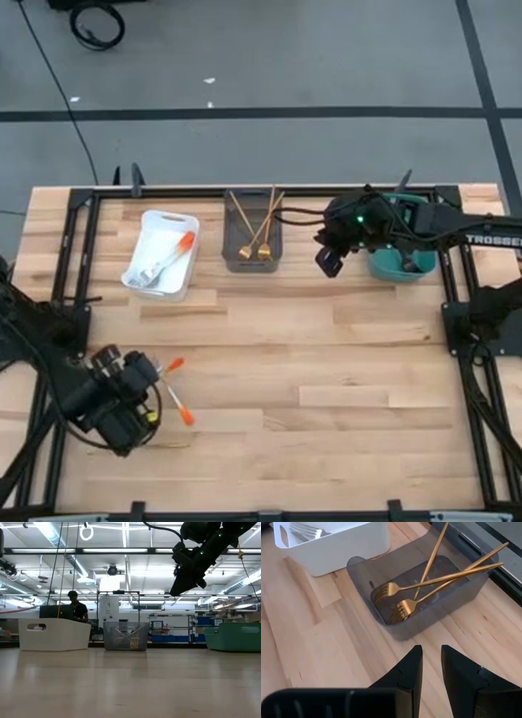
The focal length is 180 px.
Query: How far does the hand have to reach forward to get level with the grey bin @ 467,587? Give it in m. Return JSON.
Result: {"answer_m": 0.156}
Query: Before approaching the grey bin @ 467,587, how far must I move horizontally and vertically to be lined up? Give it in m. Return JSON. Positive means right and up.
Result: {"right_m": 0.061, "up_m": 0.013}
